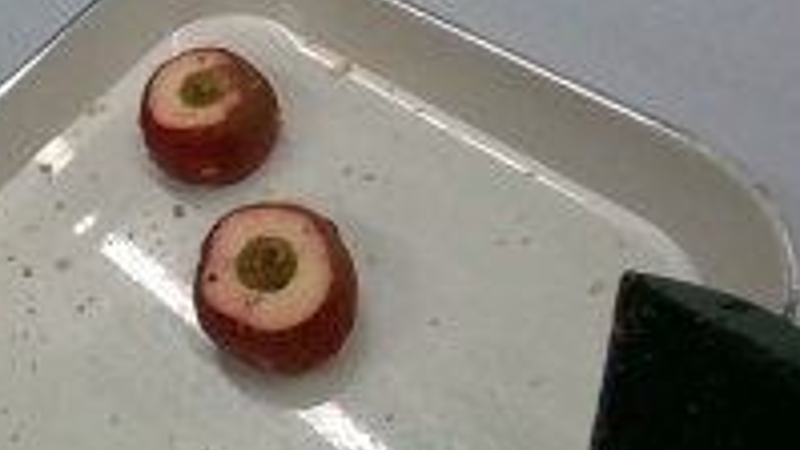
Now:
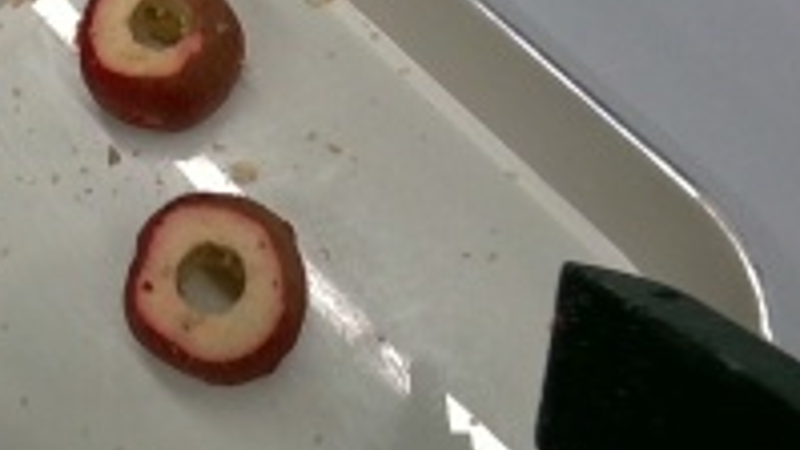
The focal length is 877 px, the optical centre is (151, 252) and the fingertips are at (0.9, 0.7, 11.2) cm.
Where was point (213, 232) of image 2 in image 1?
[265, 227]
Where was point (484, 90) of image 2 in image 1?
[490, 107]
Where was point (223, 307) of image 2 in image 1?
[279, 286]
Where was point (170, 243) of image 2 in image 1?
[228, 240]
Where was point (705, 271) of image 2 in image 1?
[731, 224]
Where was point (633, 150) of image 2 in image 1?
[632, 123]
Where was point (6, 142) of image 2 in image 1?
[86, 215]
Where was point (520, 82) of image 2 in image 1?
[521, 95]
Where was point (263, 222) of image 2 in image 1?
[307, 214]
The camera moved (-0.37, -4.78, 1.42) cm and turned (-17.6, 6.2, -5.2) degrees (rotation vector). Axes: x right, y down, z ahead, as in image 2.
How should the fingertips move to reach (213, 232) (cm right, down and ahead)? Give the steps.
Same point in image 1: (265, 227)
Lens distortion: small
Corrected for the turn = (265, 227) rotated by (17.6, -6.2, 5.2) degrees = (187, -46)
Parallax in y = -46 - 232 = -278 px
Pixels from centre = -46 - 252 = -298 px
Depth = (focal length * move down - pixels from centre * move ahead) / parallax = (877 * (-4.78) - (-298) * 1.42) / (-278) = (-4192.06 - (-423.16)) / (-278) = -3768.9 / (-278) = 13.6 cm
Right of the camera = (x - centre x) * depth / focal length = (213 - 151) * 13.6 / 877 = 1.0 cm
Down from the camera = (y - centre y) * depth / focal length = (232 - 252) * 13.6 / 877 = -0.3 cm
Offset = (right, down, depth) - fingertips = (1.0, -0.3, 13.6) - (0.9, 0.7, 11.2) = (0.1, -1.0, 2.4) cm
If I closed now, would that point be between the fingertips? no
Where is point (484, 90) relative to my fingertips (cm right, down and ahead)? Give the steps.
Same point in image 1: (490, 107)
Lens distortion: small
Corrected for the turn = (490, 107) rotated by (17.6, -6.2, 5.2) degrees = (437, -152)
Parallax in y = -152 - 90 = -242 px
Pixels from centre = -152 - 252 = -404 px
Depth = (focal length * move down - pixels from centre * move ahead) / parallax = (877 * (-4.78) - (-404) * 1.42) / (-242) = (-4192.06 - (-573.68)) / (-242) = -3618.38 / (-242) = 15.0 cm
Right of the camera = (x - centre x) * depth / focal length = (484 - 151) * 15.0 / 877 = 5.7 cm
Down from the camera = (y - centre y) * depth / focal length = (90 - 252) * 15.0 / 877 = -2.8 cm
Offset = (right, down, depth) - fingertips = (5.7, -2.8, 15.0) - (0.9, 0.7, 11.2) = (4.8, -3.5, 3.8) cm
If I closed now, would that point be between the fingertips? no
